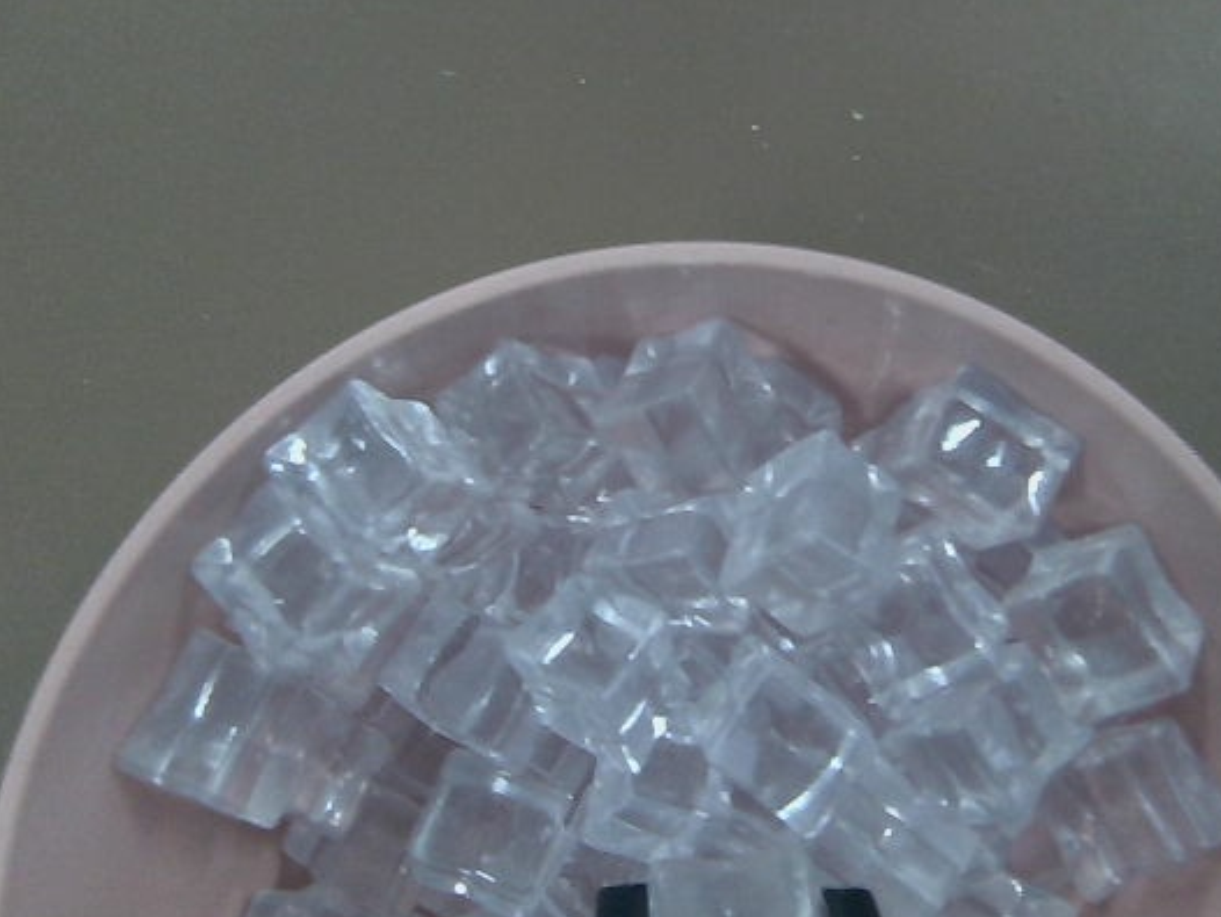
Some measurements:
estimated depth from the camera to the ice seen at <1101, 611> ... 175 mm.
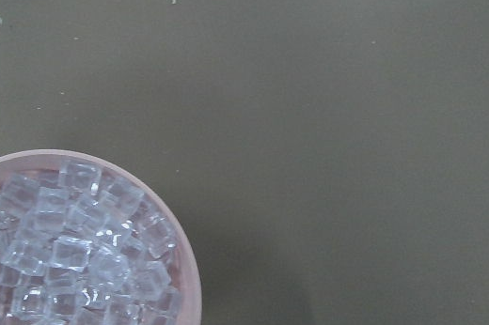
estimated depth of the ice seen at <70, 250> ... 318 mm.
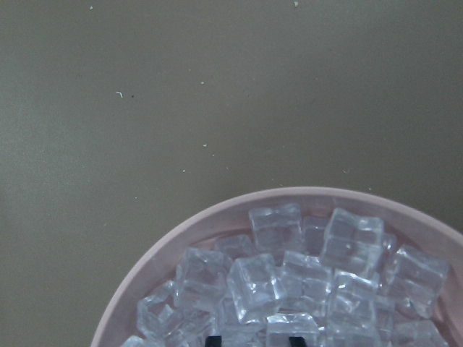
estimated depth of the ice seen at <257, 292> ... 159 mm.
